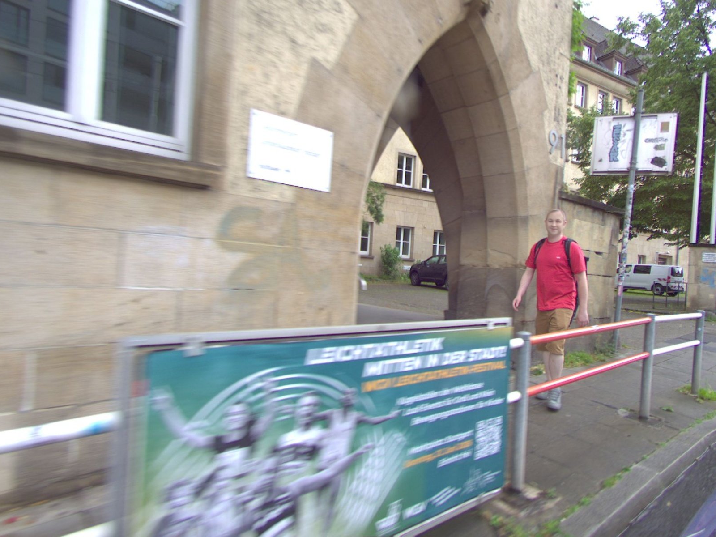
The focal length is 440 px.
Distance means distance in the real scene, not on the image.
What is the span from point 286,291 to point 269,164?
870 mm

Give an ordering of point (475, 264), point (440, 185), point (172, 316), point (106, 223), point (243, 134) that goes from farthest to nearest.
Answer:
point (440, 185), point (475, 264), point (243, 134), point (172, 316), point (106, 223)

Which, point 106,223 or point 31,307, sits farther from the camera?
point 106,223

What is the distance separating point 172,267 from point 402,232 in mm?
22211

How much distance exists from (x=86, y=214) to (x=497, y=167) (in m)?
4.38

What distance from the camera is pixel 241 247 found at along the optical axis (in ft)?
9.99

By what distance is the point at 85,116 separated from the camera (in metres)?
2.69

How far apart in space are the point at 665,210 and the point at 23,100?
20892 millimetres

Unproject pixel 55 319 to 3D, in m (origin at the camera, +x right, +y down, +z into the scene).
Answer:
(-1.59, 0.26, 2.42)

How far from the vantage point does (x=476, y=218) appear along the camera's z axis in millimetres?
5893

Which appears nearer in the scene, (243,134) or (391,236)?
(243,134)

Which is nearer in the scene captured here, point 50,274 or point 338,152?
point 50,274

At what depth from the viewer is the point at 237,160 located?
3.00 meters

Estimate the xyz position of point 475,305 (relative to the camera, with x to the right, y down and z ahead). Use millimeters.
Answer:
(1575, 480, 5850)

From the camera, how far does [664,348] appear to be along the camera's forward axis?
6932 mm

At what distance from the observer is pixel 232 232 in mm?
3010

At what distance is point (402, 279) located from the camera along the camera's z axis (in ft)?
75.1

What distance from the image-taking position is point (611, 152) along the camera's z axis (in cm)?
693

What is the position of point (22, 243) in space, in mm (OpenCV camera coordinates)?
(-1694, -123, 2332)

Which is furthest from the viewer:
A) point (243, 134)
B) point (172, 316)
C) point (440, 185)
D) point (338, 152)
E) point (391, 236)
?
point (391, 236)

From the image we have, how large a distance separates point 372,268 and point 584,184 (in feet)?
35.3

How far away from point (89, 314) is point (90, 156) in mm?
823

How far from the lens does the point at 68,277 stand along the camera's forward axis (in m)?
2.46
